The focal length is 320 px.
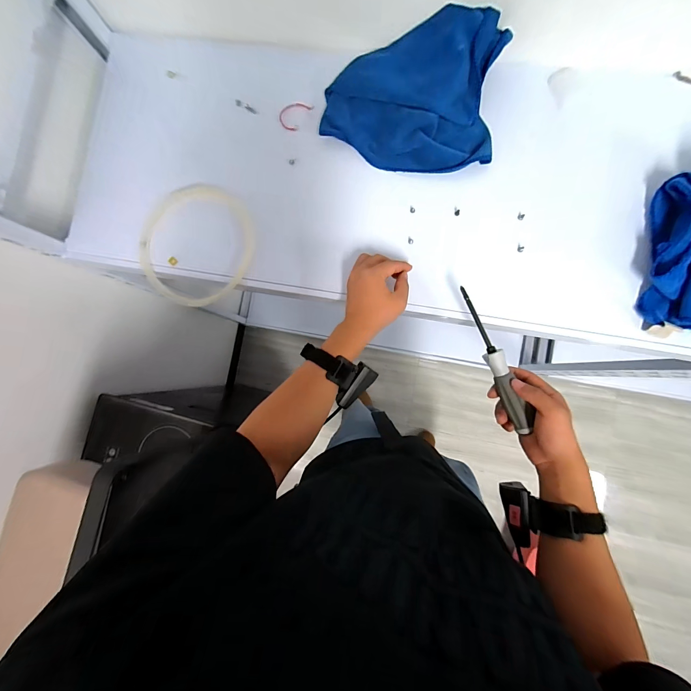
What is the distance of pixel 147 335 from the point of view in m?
0.812

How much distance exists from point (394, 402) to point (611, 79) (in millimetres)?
1102

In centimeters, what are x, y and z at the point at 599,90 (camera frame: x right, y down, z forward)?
(37.3, -37.4, 47.3)

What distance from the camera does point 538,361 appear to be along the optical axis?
1191 millimetres

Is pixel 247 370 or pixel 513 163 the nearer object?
pixel 513 163

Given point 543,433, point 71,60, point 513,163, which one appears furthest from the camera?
point 71,60

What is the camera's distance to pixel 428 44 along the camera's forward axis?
437 mm

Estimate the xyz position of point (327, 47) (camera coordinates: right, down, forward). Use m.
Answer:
(-0.034, -0.588, 0.637)

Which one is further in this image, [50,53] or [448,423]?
[448,423]

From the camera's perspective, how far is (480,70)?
0.437m

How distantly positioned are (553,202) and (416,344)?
0.860 meters

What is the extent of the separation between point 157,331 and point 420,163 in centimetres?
74.6

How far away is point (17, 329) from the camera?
0.507 m

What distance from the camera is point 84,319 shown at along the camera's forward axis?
2.087 feet

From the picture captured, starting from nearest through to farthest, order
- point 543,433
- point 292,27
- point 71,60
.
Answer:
1. point 543,433
2. point 71,60
3. point 292,27

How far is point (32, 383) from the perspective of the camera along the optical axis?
1.797 ft

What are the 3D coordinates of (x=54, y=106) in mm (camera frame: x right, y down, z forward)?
(-479, -393, 527)

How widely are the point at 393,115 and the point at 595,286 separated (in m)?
0.381

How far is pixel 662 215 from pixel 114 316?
0.990 metres

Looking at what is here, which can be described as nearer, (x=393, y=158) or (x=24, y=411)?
(x=393, y=158)

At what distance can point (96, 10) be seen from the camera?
517mm

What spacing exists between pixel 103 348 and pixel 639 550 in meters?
2.051

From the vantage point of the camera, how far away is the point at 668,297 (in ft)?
1.387
